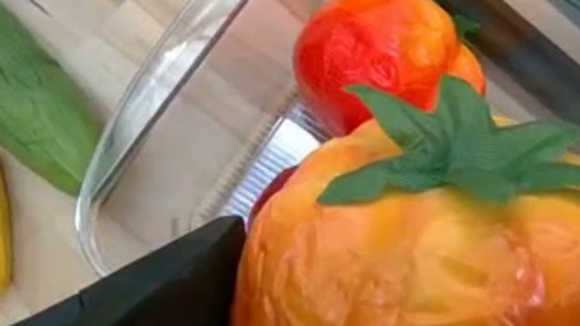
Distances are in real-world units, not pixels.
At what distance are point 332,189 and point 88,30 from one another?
0.790ft

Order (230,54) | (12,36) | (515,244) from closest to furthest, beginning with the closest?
(515,244) < (12,36) < (230,54)

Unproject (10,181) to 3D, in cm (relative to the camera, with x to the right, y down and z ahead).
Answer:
(-12.2, 0.8, 29.4)

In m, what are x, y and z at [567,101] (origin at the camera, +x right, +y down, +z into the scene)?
(0.133, -0.029, 0.274)

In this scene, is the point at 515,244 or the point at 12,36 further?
the point at 12,36

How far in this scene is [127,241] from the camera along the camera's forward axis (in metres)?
0.288

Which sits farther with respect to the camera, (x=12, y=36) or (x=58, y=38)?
(x=58, y=38)

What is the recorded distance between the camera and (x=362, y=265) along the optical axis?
8.3 centimetres

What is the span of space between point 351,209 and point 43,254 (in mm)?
233

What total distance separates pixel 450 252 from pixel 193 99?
230 millimetres

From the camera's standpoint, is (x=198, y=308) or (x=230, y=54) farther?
(x=230, y=54)

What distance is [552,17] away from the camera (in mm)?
276

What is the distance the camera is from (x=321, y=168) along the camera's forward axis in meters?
0.101

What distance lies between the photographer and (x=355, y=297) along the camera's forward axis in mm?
81

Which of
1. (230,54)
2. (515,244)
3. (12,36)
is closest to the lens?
(515,244)

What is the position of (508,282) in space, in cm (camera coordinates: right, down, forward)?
(2.8, 1.6, 7.6)

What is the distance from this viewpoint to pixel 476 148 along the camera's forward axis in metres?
0.093

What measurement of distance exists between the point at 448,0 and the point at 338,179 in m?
0.218

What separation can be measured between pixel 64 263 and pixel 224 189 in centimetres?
7.5

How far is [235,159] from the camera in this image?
29.1cm

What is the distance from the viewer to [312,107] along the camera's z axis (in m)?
0.247

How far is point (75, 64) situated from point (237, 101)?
0.249 ft

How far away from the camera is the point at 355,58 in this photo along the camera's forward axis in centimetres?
21.6
